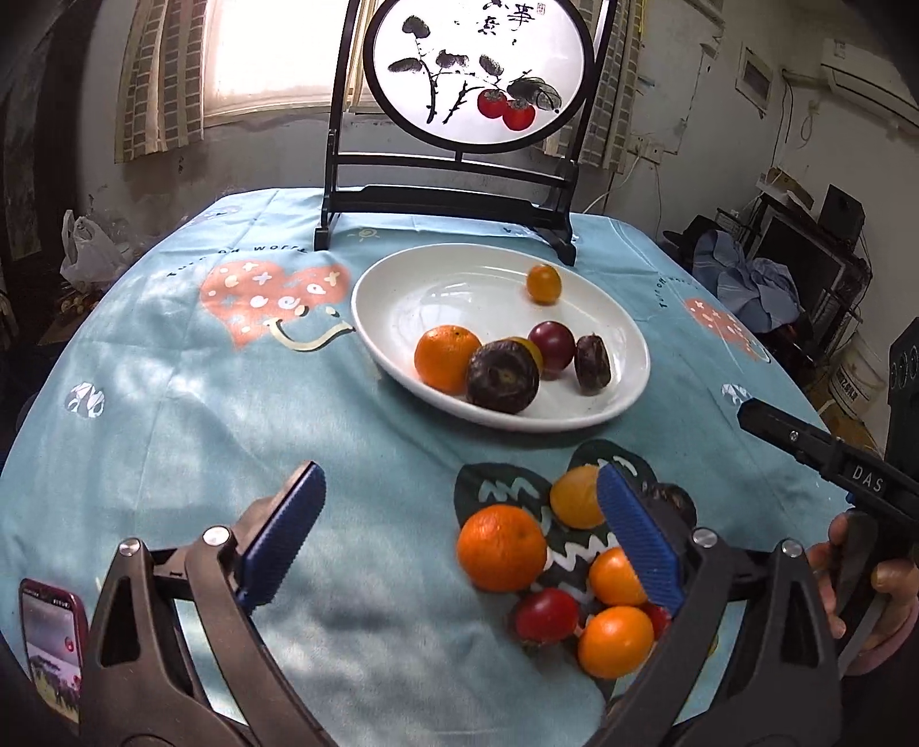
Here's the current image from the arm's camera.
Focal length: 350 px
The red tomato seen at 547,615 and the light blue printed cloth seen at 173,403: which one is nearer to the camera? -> Closer: the red tomato
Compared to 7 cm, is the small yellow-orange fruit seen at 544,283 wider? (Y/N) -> N
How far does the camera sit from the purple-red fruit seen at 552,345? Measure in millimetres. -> I'd say 254 mm.
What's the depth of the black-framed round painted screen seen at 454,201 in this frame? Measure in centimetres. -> 46.8 cm or so.
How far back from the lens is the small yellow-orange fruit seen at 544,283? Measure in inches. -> That's 13.6 in.
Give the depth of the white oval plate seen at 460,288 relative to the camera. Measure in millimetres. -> Estimated at 352 mm.
